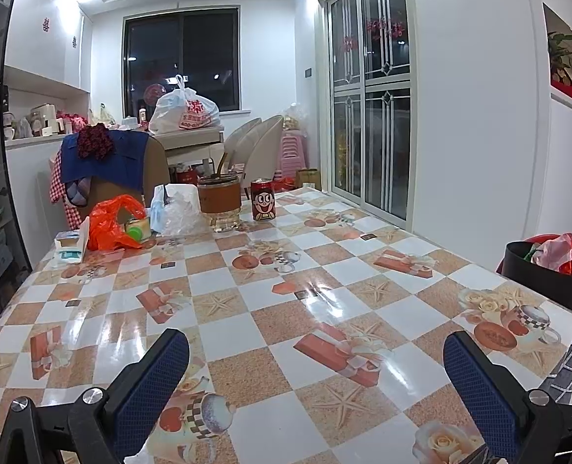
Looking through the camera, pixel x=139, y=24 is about 8.6 ft away.
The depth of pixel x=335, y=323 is 1.0 ft.
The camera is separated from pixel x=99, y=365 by 0.8 ft.
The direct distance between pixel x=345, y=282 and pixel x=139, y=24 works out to 12.5 ft.
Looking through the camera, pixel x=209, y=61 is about 10.0 ft away.
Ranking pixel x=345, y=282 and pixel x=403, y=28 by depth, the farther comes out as pixel x=403, y=28.
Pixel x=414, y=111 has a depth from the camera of 5.3 ft.
